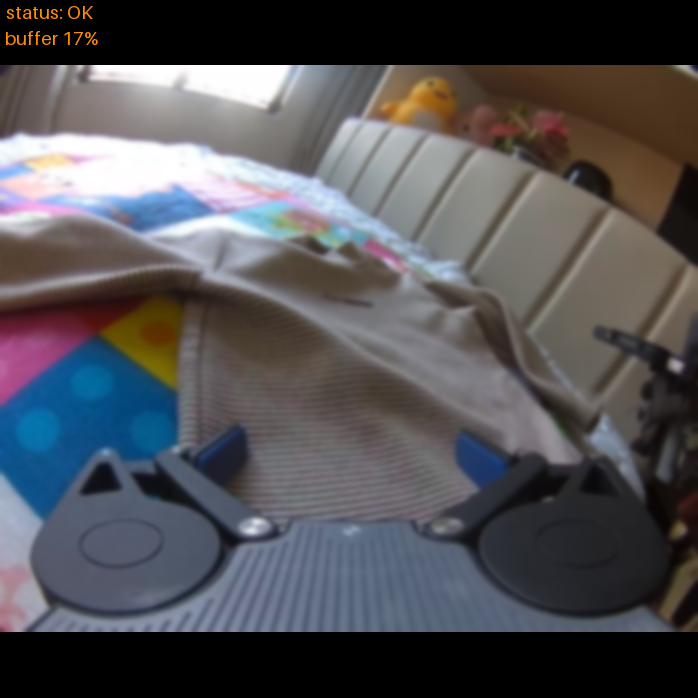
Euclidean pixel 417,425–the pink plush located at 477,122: 143.6 centimeters
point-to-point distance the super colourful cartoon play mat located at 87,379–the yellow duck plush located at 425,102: 141.6 centimeters
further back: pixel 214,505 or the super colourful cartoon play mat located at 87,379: the super colourful cartoon play mat located at 87,379
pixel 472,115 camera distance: 106.0 centimeters
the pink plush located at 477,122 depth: 105.7 centimeters
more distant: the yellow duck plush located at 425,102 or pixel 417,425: the yellow duck plush located at 425,102
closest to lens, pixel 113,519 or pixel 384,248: pixel 113,519
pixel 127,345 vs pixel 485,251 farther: pixel 485,251
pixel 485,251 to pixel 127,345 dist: 65.9 centimeters
